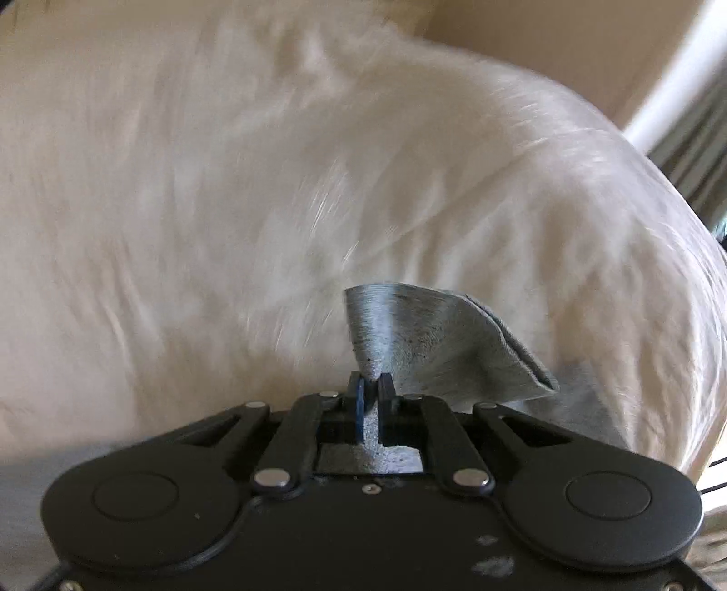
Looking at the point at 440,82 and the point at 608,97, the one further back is the point at 608,97.
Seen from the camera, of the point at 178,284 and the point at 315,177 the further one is the point at 315,177.
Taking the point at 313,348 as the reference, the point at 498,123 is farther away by 110 mm.
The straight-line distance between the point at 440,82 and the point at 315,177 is 222 mm.
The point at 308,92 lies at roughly 310 mm from the camera.
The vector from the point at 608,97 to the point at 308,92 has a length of 1219 mm.
